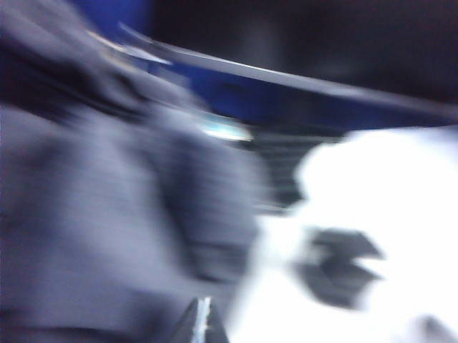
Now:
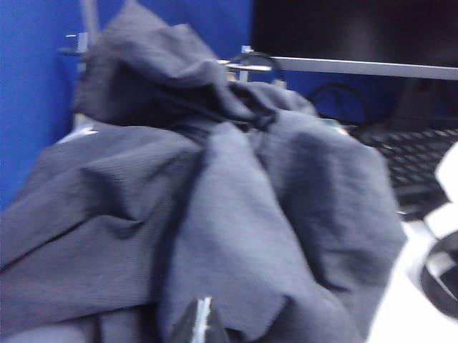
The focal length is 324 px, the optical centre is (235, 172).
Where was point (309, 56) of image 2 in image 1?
[202, 54]
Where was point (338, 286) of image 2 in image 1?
[202, 276]
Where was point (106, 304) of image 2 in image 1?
out of view
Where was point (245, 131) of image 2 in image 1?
[123, 122]
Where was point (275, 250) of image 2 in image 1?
[131, 246]
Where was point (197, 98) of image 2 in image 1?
[71, 82]
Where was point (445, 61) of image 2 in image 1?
[319, 77]
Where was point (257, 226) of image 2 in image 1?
[115, 222]
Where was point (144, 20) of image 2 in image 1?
out of view
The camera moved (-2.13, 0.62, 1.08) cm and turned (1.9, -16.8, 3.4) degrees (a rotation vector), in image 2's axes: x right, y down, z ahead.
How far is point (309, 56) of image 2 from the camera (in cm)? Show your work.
In image 1: (202, 54)
Lens distortion: small
With the camera's turn undone = (202, 54) rotated by (-1.9, 16.8, -3.4) degrees = (291, 64)
Shift in x = 291 - 309 = -18 px
Pixels from centre = 291 - 235 = 56 px
Depth = (focal length × move right - pixels from centre × move ahead) / shift = (324 × (-2.13) - 56 × 1.08) / (-18) = (-690.12 - 60.48) / (-18) = -750.6 / (-18) = 41.7 cm
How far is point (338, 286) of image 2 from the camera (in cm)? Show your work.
In image 1: (202, 276)
Lens distortion: small
With the camera's turn undone = (202, 276) rotated by (-1.9, 16.8, -3.4) degrees = (305, 289)
Shift in x = 305 - 338 = -33 px
Pixels from centre = 305 - 235 = 70 px
Depth = (focal length × move right - pixels from centre × move ahead) / shift = (324 × (-2.13) - 70 × 1.08) / (-33) = (-690.12 - 75.6) / (-33) = -765.72 / (-33) = 23.2 cm
